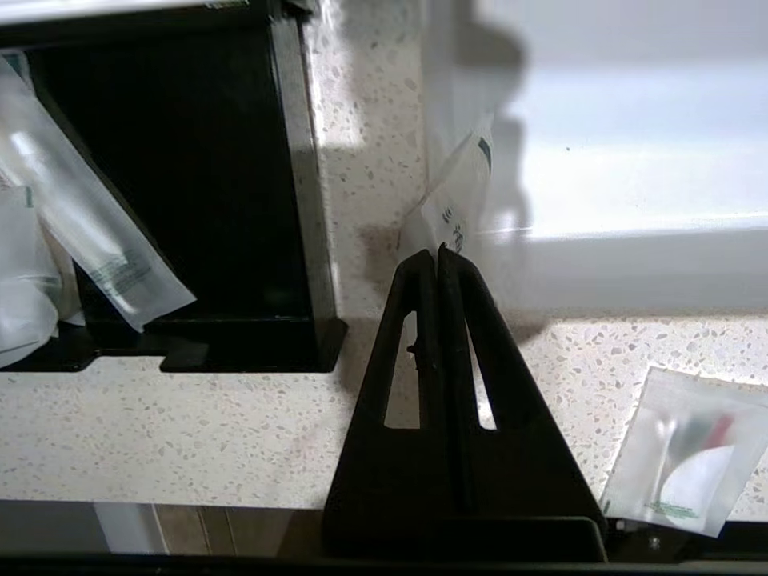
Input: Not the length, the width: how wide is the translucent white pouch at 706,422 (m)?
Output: About 0.068m, judging by the image.
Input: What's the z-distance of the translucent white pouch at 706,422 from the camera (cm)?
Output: The camera is 26.6cm from the translucent white pouch at 706,422.
